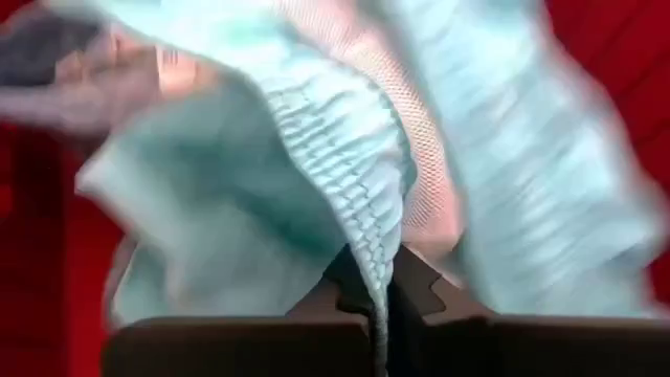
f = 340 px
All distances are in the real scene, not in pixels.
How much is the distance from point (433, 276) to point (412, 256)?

1.2 cm

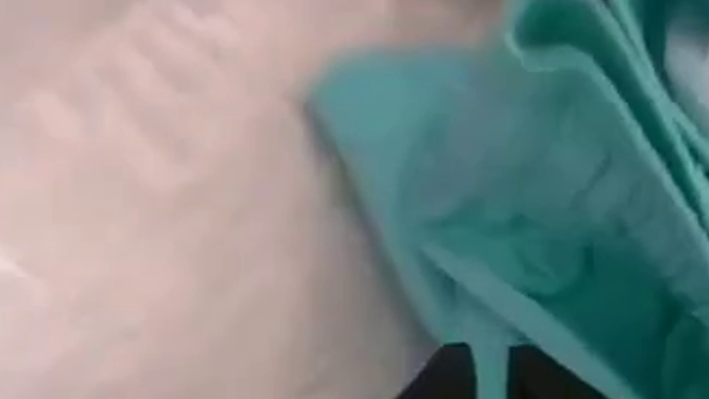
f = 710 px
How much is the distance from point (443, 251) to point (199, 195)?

6.4 cm

